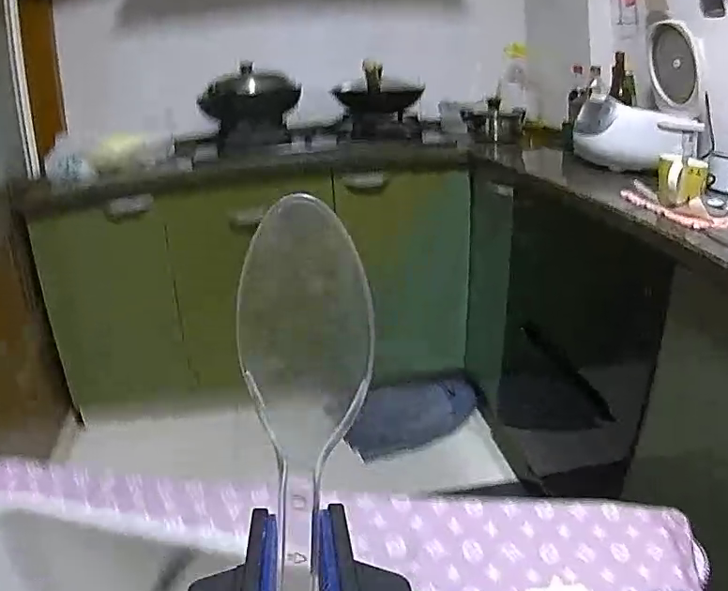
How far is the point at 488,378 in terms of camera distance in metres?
1.679

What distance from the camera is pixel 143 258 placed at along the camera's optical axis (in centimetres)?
153.8

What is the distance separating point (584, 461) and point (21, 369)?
4.721 ft

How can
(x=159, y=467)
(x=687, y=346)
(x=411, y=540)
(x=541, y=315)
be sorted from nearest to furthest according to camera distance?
(x=411, y=540) < (x=687, y=346) < (x=541, y=315) < (x=159, y=467)

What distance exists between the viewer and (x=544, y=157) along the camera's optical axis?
1.506 metres

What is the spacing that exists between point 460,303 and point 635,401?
34.62 inches

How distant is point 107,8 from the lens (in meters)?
1.725

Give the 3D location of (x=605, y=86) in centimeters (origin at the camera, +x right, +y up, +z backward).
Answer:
(78.5, 69.0, -166.8)

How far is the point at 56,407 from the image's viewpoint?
1.578 m

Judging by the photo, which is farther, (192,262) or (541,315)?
(192,262)

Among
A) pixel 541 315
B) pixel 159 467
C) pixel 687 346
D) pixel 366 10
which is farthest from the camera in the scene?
pixel 366 10

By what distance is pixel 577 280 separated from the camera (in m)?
1.118

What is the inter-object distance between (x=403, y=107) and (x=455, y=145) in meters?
0.230

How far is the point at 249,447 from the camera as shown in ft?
5.330

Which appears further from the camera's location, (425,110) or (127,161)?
(425,110)

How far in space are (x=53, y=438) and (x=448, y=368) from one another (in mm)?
1277

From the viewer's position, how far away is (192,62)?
1853mm

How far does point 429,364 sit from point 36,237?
4.157 ft

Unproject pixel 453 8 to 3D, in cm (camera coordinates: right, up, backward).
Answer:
(35.9, 108.0, -196.5)

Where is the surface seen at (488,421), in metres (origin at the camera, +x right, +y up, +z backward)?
(0.385, -0.374, -1.710)

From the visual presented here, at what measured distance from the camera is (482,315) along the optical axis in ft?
5.491

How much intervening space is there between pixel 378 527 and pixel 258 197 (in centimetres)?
128.4
